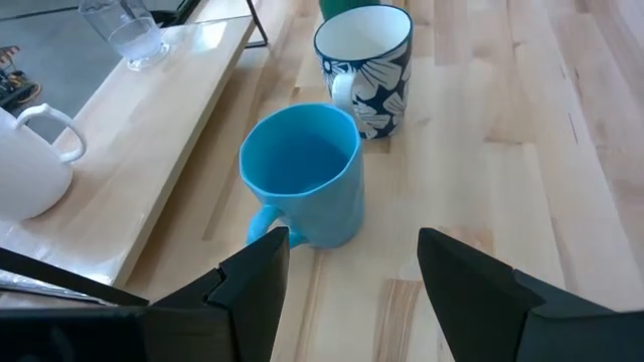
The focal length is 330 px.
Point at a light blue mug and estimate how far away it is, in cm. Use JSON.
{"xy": [307, 181], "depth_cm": 30.8}
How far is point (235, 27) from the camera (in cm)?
45.8
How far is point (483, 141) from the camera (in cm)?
31.4
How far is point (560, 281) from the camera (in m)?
0.231
